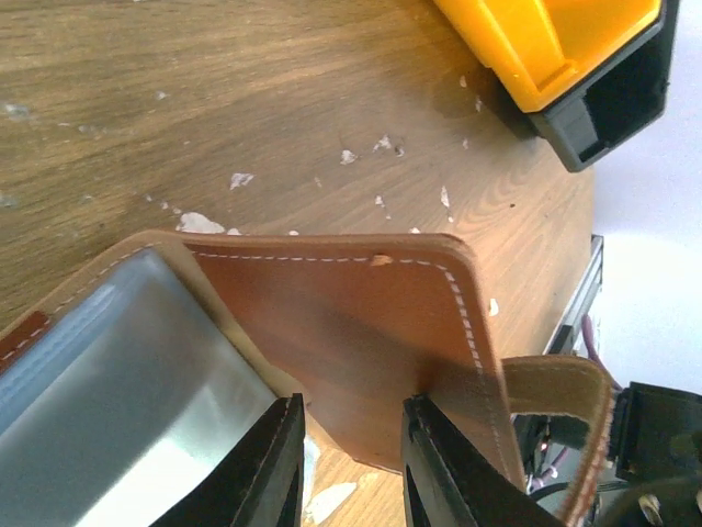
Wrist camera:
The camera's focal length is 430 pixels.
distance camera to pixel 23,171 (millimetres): 83
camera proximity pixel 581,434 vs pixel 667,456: pixel 667,456
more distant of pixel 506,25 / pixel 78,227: pixel 506,25
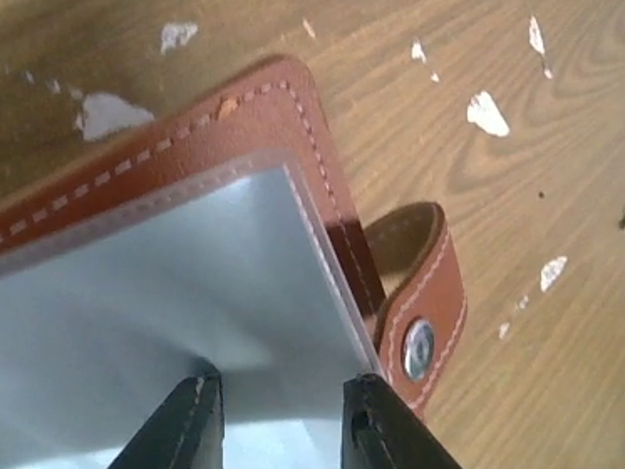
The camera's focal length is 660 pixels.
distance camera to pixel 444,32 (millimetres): 166
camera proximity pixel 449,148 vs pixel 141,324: pixel 141,324
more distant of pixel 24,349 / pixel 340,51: pixel 340,51
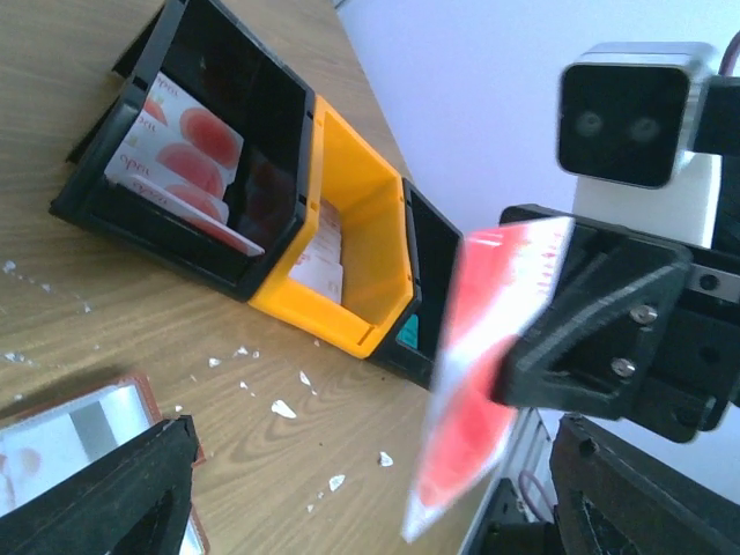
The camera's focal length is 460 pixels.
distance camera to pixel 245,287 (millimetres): 286
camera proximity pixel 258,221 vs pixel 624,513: pixel 624,513
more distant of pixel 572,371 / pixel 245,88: pixel 245,88
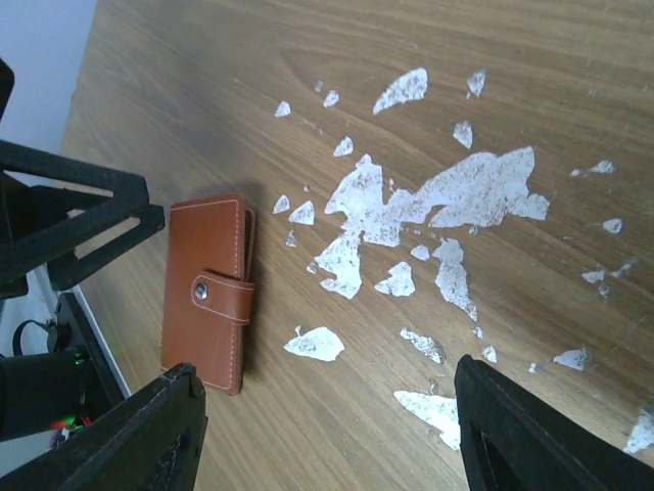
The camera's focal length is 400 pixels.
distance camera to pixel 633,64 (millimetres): 118
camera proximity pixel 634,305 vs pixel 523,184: pixel 634,305
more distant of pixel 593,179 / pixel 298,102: pixel 298,102
